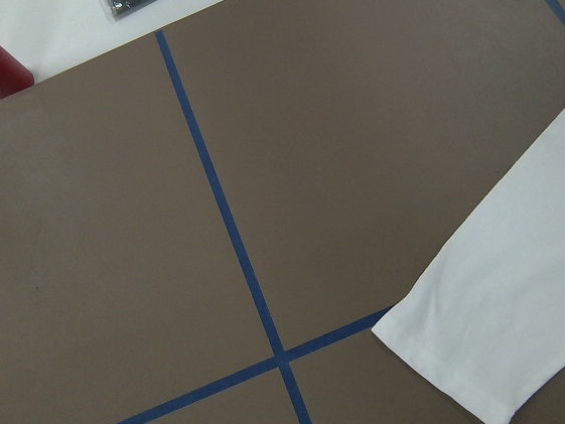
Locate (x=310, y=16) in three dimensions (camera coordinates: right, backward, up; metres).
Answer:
(0.032, -0.530, 0.221)

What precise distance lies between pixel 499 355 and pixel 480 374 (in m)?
0.023

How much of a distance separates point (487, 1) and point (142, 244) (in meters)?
0.448

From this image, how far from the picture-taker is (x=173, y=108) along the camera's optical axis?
522mm

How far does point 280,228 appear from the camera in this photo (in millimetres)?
464

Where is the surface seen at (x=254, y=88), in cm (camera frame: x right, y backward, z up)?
(-3.1, -51.4, 13.6)

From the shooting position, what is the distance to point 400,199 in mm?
453

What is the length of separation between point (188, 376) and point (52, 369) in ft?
0.452

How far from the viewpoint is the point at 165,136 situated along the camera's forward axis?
0.514 metres

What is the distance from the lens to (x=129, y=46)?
0.556m

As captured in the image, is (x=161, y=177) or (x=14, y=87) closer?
(x=161, y=177)

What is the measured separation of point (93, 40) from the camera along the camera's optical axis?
0.687 metres

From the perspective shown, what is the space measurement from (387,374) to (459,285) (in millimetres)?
103

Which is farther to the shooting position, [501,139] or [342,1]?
[342,1]

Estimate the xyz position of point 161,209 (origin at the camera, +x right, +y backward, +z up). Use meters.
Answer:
(-0.125, -0.489, 0.002)

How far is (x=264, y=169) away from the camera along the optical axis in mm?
485

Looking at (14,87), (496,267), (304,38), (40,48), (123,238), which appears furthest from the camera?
(40,48)

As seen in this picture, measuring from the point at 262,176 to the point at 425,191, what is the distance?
0.163 meters

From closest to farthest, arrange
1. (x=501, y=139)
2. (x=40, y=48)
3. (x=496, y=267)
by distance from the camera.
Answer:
(x=496, y=267) < (x=501, y=139) < (x=40, y=48)

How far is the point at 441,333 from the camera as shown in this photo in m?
0.411

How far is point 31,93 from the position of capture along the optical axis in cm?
55.8

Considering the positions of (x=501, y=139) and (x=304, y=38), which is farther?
(x=304, y=38)

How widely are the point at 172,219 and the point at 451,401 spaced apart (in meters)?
0.313
